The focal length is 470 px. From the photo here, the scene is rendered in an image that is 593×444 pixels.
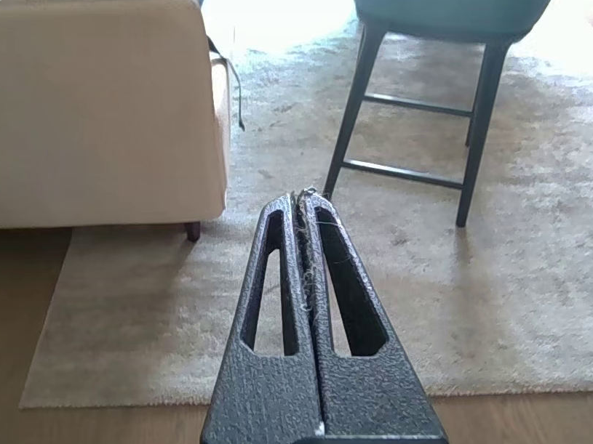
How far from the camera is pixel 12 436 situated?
2.893 ft

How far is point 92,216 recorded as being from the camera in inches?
41.28

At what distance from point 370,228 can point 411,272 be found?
16.5cm

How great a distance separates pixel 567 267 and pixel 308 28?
1385 millimetres

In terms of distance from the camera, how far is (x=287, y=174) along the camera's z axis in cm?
140.3

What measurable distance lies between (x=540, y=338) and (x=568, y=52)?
1.35 meters

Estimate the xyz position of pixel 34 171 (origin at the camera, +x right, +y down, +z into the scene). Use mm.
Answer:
(-548, -105, 935)

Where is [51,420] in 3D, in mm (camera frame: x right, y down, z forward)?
(-501, 406, 908)

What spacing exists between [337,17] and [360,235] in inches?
49.55

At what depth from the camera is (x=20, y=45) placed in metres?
0.74

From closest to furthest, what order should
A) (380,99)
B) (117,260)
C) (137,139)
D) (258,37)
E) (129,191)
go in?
(137,139)
(129,191)
(117,260)
(380,99)
(258,37)

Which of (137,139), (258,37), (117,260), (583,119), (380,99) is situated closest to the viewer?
(137,139)

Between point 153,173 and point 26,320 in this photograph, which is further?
point 26,320

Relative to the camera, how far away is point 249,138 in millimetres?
1516

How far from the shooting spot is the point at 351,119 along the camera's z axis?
117.4cm

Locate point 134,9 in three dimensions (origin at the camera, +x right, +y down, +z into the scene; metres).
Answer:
(-0.255, -0.335, 0.720)

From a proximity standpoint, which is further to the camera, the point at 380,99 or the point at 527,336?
the point at 380,99

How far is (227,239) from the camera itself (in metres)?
1.23

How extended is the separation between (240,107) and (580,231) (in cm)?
108.7

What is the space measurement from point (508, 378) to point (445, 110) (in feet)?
2.55

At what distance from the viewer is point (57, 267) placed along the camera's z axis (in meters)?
1.16

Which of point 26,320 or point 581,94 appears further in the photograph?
point 581,94

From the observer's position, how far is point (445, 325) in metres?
1.08
